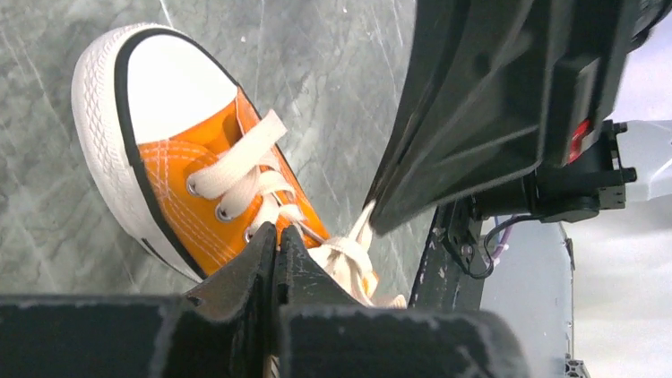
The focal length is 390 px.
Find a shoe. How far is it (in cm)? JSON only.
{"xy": [195, 181], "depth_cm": 15.0}
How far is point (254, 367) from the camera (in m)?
0.065
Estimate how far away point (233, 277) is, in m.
0.093
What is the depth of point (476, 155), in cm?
17.1
